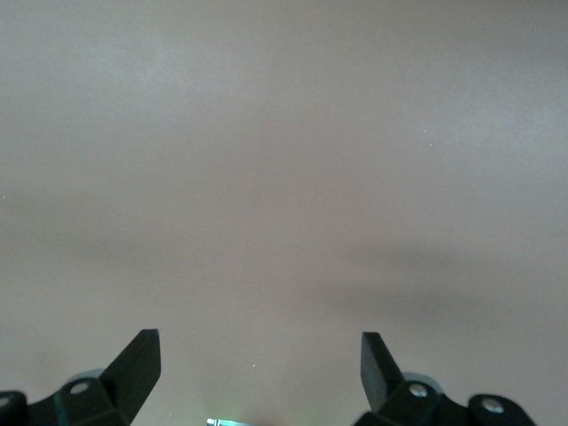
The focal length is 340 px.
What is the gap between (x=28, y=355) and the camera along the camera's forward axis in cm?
63.3

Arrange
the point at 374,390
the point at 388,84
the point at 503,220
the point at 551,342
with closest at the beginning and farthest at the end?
the point at 374,390 < the point at 388,84 < the point at 503,220 < the point at 551,342

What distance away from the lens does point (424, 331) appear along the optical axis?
593 millimetres

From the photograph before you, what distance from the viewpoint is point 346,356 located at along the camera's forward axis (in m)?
0.609

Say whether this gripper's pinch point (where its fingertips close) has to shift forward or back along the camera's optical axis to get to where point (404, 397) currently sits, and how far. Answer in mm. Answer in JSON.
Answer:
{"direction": "back", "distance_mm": 62}

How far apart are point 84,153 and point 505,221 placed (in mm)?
688

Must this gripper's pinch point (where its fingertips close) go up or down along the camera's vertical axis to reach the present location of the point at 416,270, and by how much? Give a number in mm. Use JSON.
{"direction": "down", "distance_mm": 33}

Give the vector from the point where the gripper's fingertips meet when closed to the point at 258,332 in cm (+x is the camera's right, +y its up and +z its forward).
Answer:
(-3.8, -14.9, 44.2)

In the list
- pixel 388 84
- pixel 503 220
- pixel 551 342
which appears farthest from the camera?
pixel 551 342

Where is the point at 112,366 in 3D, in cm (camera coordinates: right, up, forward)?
(-6.1, -5.4, 11.9)

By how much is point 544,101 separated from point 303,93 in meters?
0.362

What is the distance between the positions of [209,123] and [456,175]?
39.5 centimetres

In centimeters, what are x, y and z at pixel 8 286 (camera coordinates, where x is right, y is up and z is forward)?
(-49.4, -12.8, 60.5)

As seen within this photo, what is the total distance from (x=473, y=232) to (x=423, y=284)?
116mm

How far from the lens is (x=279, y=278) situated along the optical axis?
58.3 cm

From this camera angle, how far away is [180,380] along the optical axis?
632 millimetres

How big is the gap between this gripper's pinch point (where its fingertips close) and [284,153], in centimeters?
40.7

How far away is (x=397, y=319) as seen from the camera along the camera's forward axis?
1.936 feet

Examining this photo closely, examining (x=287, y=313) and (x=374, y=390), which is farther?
(x=287, y=313)

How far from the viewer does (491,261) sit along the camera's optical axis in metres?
0.563

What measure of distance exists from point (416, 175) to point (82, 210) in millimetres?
550

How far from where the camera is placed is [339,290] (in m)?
0.584

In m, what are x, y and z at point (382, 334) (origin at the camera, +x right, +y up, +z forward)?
(0.167, -0.209, 0.597)

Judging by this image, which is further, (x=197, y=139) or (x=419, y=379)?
(x=419, y=379)

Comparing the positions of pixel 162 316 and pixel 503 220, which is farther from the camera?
pixel 162 316

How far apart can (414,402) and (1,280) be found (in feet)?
2.437

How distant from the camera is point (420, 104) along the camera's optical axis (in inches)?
20.37
